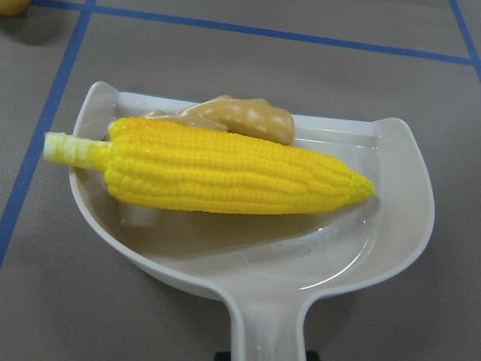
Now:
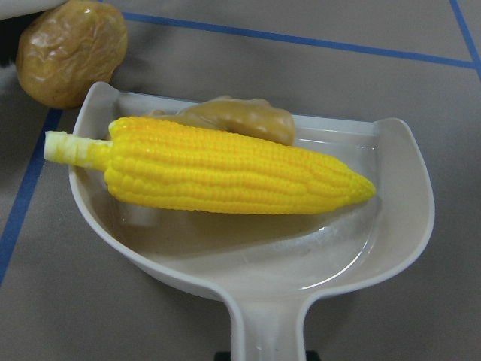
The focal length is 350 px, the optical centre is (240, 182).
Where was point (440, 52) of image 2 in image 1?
[440, 49]
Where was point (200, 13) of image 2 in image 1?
[197, 10]
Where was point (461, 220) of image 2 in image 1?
[460, 219]
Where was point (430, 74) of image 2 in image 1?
[429, 71]
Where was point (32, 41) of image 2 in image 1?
moved
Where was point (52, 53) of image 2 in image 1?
moved
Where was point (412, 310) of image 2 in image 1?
[412, 309]
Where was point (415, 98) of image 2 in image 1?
[415, 95]
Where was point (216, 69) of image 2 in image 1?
[213, 66]
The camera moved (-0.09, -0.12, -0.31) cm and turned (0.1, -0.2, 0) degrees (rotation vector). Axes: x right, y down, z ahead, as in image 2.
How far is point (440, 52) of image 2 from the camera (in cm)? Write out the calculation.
Match in image 1: (440, 49)
Lens distortion: small
Corrected for the turn = (440, 49) rotated by (-0.1, 0.2, 0) degrees = (441, 49)
Shift in y = 49 - 52 = -3 px, too small to triangulate
Depth by eye ≈ 36.8 cm
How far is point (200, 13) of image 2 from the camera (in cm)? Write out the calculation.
Match in image 1: (197, 10)
Lens distortion: small
Corrected for the turn = (197, 10) rotated by (-0.1, 0.2, 0) degrees = (198, 11)
Shift in x = 198 - 200 = -2 px, too small to triangulate
Depth by eye ≈ 34.4 cm
